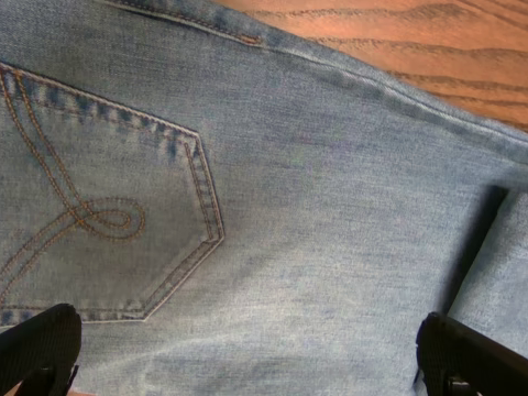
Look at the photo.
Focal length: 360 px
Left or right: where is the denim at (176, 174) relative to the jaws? left
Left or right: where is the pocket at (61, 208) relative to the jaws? left
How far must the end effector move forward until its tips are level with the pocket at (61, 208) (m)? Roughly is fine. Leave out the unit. 0.10
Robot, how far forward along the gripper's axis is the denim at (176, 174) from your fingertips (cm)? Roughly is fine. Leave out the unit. 11
